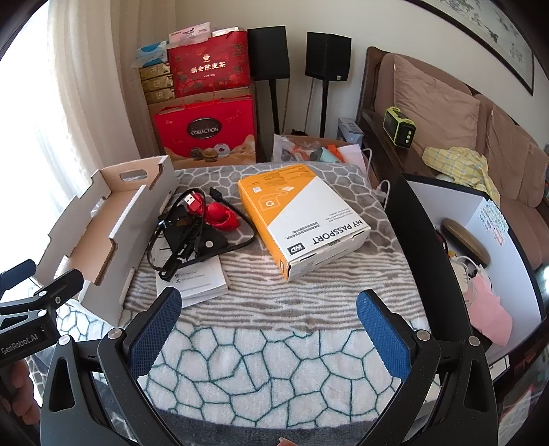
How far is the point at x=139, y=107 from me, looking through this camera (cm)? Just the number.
56.3
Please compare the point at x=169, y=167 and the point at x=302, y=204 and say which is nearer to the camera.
point at x=302, y=204
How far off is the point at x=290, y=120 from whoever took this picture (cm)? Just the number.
97.1
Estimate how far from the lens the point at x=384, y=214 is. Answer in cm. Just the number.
28.2
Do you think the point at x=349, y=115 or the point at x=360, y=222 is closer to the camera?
point at x=360, y=222
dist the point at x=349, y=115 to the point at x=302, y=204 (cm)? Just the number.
97.9
